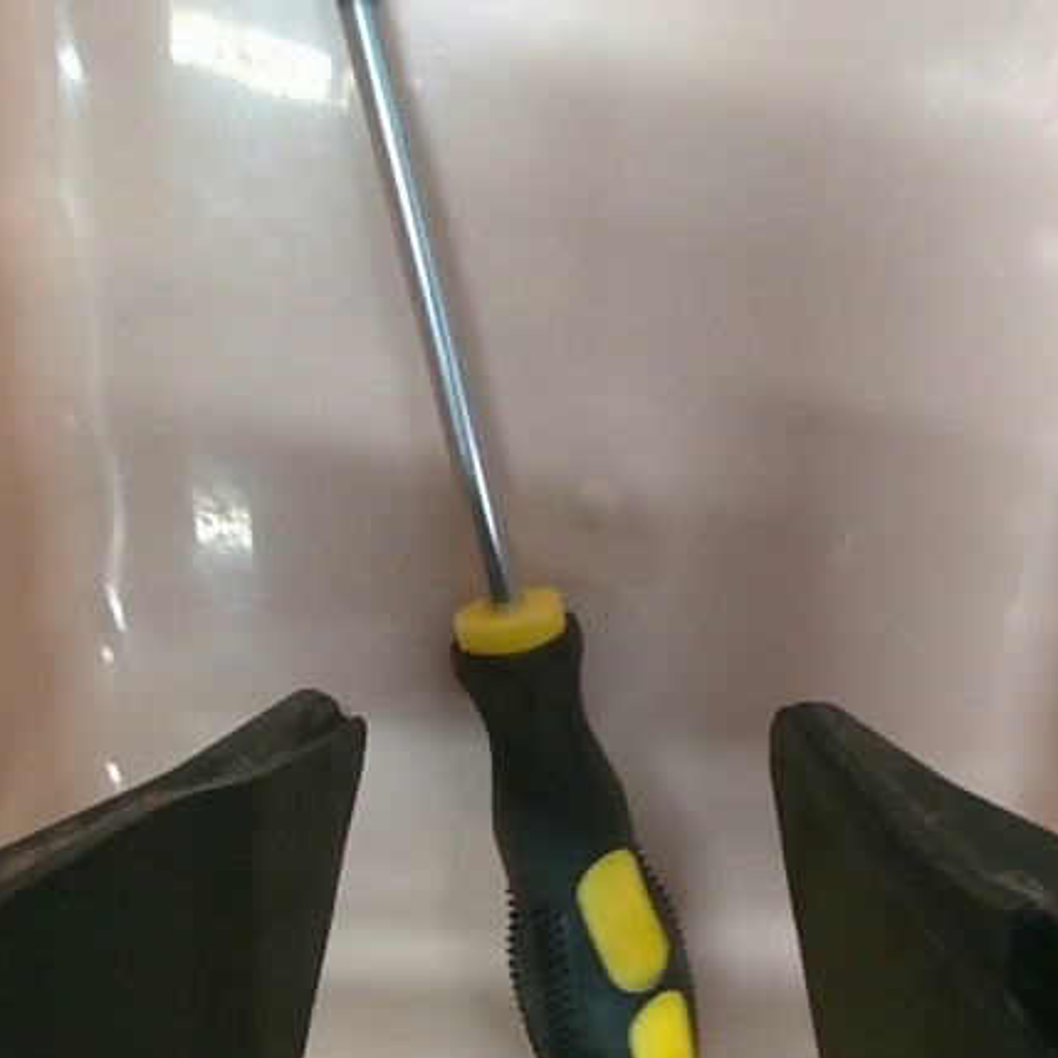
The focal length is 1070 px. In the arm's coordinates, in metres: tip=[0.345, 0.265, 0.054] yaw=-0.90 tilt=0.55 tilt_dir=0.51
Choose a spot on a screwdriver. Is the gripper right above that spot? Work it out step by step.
Screwdriver: pixel (510, 624)
Where the gripper would land: (554, 677)
Gap right in the image ~ -0.007 m
Gap up in the image ~ 0.008 m
Image right, in the arm's axes = (cos(yaw), sin(yaw)) = (cos(-0.90), sin(-0.90)) = (0.622, -0.783)
Image up, in the arm's axes = (-sin(yaw), cos(yaw)) = (0.783, 0.622)
Move = gap right * image right + gap up * image up = -0.007 * (0.622, -0.783) + 0.008 * (0.783, 0.622) = (0.002, 0.010) m
Goal = tip + move = (0.345, 0.265) + (0.002, 0.010) = (0.347, 0.275) m
Distance to move = sqrt(0.002**2 + 0.010**2) = 0.010 m
Lined up (within 0.02 m)? 0.010 < 0.02, so yes
